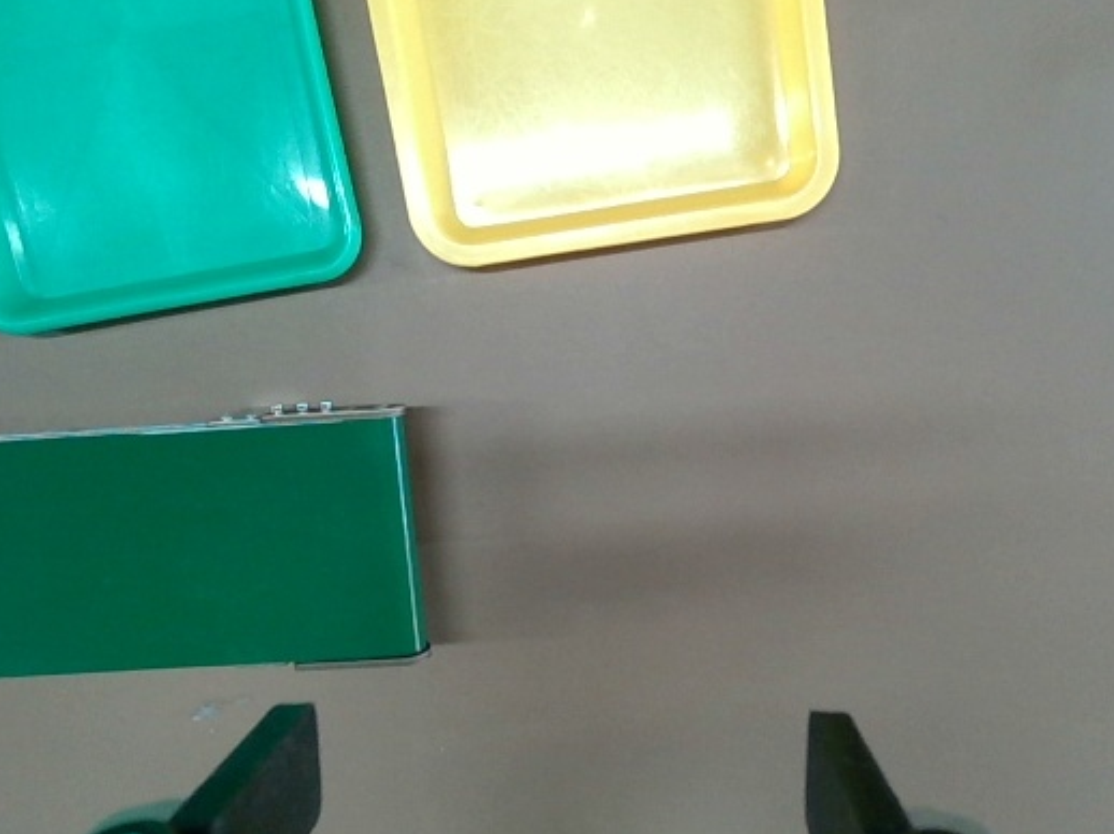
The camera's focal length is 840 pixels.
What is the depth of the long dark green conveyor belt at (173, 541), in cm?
52.3
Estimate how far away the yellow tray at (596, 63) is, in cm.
49.8
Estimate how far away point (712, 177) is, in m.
0.525
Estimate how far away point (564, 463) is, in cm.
55.8
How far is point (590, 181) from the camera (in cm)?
52.5
